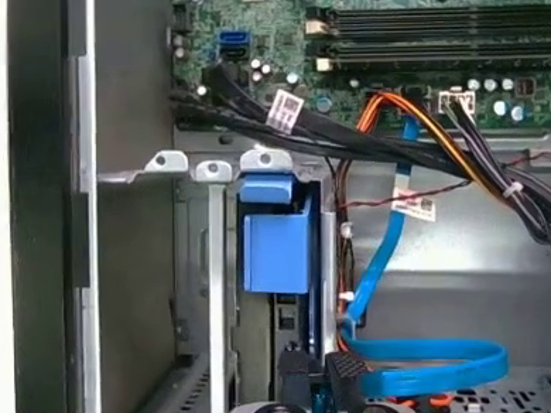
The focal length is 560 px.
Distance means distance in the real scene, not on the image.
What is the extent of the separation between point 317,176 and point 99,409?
108 mm

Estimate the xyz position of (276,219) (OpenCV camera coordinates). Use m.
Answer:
(0.000, 0.004, 0.188)

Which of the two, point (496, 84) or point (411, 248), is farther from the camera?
point (411, 248)

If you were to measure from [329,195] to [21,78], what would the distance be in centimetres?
11.3

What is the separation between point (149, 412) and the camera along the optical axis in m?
0.273

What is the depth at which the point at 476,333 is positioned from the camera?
0.340m

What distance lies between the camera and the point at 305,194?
0.197 m

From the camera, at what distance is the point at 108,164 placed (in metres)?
0.209

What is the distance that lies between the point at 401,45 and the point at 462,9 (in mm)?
39

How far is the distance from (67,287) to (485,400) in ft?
0.785

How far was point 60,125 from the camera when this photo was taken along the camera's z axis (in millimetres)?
177

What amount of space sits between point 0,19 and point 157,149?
16.0cm

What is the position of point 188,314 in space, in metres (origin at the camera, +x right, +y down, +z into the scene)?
(-0.054, 0.067, 0.356)

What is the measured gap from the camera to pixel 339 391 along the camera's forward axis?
0.138 metres

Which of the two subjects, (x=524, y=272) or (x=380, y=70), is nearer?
(x=380, y=70)

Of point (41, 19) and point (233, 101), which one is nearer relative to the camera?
point (41, 19)

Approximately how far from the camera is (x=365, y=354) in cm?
24.1

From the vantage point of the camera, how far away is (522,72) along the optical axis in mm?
300

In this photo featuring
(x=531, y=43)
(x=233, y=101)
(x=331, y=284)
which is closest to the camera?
(x=331, y=284)

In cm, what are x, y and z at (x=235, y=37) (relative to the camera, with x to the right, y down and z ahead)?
(-2.3, -9.6, 31.4)

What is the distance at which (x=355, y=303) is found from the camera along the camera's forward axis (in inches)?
10.69

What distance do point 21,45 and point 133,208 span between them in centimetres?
11.7

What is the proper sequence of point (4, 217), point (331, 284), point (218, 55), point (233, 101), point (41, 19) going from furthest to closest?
1. point (4, 217)
2. point (218, 55)
3. point (233, 101)
4. point (331, 284)
5. point (41, 19)
